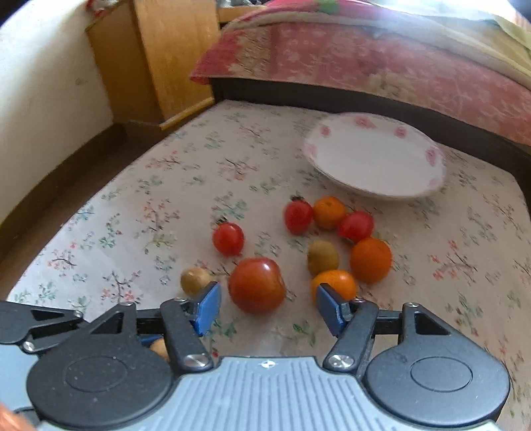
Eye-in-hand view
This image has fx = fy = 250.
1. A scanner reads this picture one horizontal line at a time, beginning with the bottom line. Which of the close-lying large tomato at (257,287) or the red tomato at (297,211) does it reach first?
The close-lying large tomato
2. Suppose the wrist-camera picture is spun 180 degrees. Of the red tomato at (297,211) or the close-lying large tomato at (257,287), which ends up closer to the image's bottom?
The red tomato
